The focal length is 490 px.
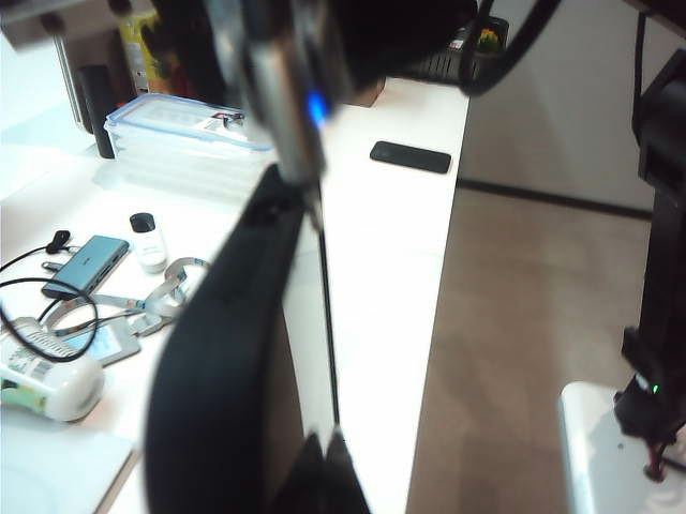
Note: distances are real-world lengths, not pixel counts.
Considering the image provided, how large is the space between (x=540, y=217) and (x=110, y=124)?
200.9cm

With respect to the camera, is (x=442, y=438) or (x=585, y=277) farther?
(x=585, y=277)

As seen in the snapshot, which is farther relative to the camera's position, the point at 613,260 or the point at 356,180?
the point at 613,260

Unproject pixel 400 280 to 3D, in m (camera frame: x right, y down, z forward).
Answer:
(0.071, 0.033, 0.718)

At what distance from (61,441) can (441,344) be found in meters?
1.302

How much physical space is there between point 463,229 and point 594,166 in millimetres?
699

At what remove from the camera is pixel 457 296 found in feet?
6.014

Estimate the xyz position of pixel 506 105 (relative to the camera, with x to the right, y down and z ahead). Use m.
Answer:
(0.700, -0.693, 2.215)

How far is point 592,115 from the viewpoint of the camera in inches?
84.46

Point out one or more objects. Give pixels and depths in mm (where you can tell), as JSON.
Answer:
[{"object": "clear box", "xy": [182, 139]}, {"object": "desk", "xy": [386, 269], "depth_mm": 733}, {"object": "thin black cable", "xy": [328, 320]}, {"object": "black phone", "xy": [411, 157], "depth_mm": 1020}]

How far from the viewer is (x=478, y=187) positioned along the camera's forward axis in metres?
2.485

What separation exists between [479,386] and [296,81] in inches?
61.10

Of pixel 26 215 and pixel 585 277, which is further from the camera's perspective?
pixel 585 277

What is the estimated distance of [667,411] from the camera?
44.6cm

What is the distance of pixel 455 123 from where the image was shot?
1202 millimetres

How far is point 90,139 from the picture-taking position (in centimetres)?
98.3

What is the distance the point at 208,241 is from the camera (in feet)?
2.437

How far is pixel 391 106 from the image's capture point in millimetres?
1264
